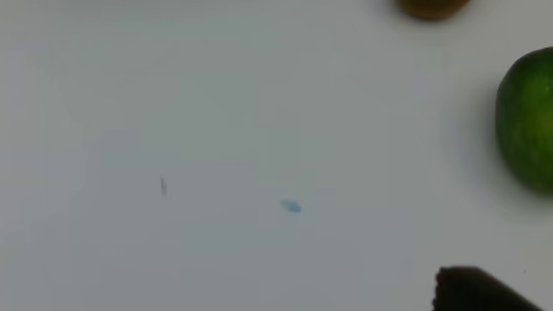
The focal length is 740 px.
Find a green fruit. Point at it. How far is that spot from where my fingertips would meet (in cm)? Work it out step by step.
Where the fingertips would meet: pixel (206, 293), depth ≈ 12.4 cm
Green fruit: pixel (534, 94), depth ≈ 38.6 cm
Forward = object depth - fingertip depth = 38.6 - 12.4 = 26.2 cm
Right of the fingertips ≈ 17.7 cm
Down from the fingertips ≈ -4.0 cm
Distance = √(forward² + right² + down²) = √(26.2² + 17.7² + (-4.0)²) = 31.9 cm
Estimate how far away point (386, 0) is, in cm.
50.7
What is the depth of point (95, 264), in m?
0.384
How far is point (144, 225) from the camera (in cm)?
39.8
